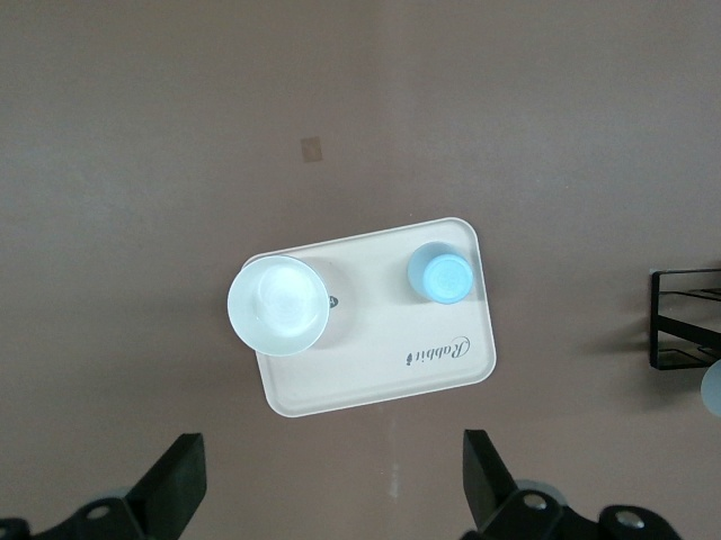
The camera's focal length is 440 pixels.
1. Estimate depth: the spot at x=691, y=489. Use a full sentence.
Along the camera's viewing axis, the spot at x=691, y=489 is 599 millimetres out.
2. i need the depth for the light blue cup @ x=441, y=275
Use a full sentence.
The image puts the light blue cup @ x=441, y=275 at a depth of 479 millimetres.
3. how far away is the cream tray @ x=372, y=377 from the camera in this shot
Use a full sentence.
From the look of it, the cream tray @ x=372, y=377 is 578 millimetres from the camera.
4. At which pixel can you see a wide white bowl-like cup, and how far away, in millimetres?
x=279, y=304, 548 millimetres
